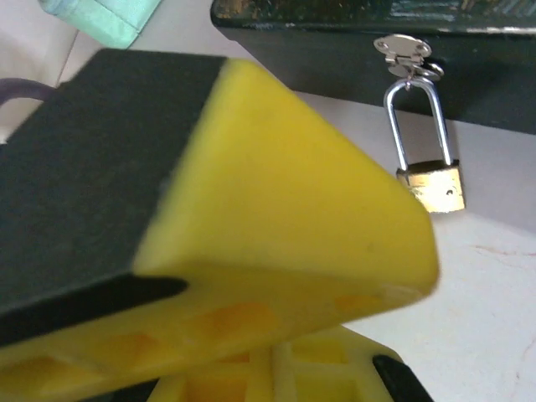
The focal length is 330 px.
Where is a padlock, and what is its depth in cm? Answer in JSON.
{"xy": [434, 180], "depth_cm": 16.3}
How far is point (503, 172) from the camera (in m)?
0.167
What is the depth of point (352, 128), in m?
0.220
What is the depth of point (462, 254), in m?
0.170
